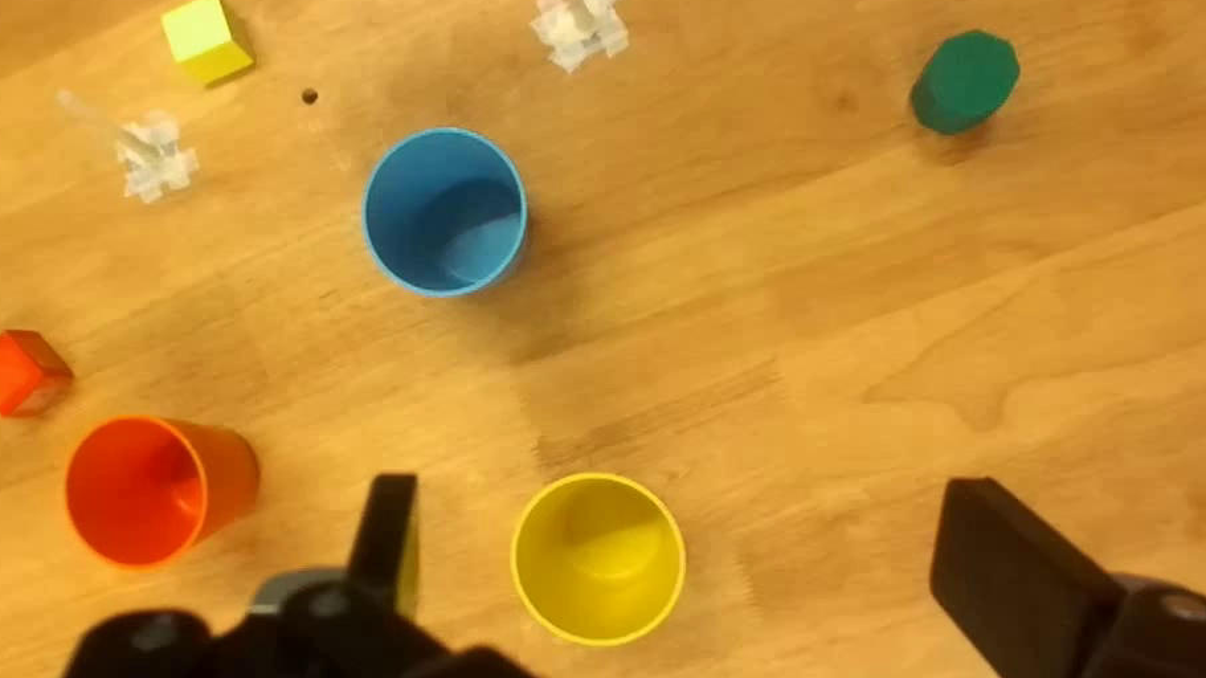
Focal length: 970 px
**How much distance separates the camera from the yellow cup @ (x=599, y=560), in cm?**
Estimated at 51.7 cm.

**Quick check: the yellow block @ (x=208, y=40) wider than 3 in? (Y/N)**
N

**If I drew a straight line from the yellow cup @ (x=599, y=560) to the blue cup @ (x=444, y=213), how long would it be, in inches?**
~8.0 in

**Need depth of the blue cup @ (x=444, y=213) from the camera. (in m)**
Approximately 0.524 m.

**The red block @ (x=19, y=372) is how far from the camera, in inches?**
That's 21.4 in.

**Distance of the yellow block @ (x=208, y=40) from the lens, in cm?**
That's 51.9 cm.

